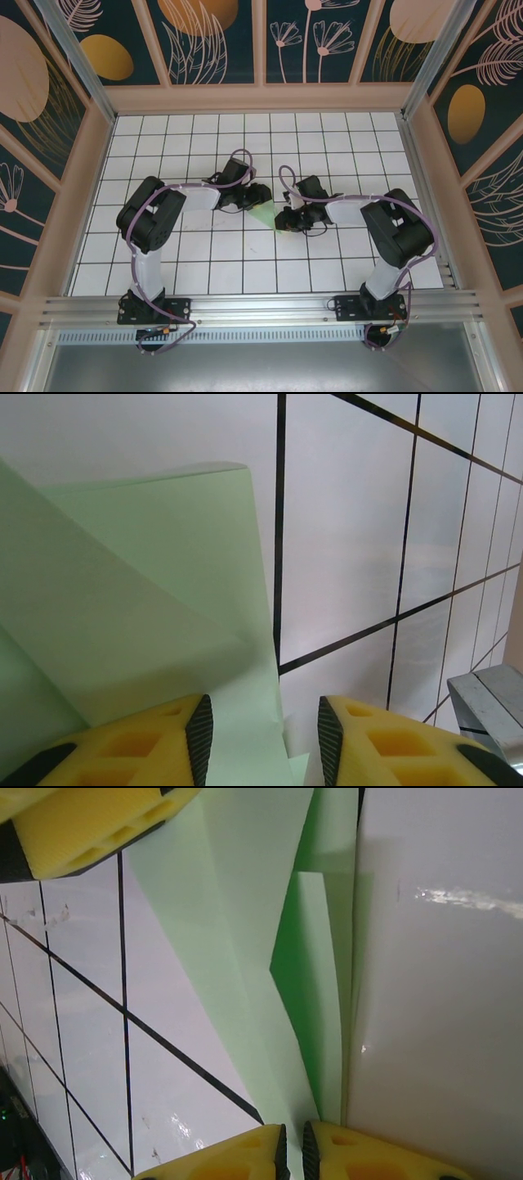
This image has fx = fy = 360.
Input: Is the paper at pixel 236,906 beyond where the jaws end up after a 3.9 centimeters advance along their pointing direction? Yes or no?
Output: No.
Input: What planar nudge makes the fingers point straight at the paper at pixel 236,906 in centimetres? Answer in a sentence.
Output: Aiming the tool tip at the paper at pixel 236,906 without moving forward requires 1.6 centimeters to the left and 5.5 centimeters up.
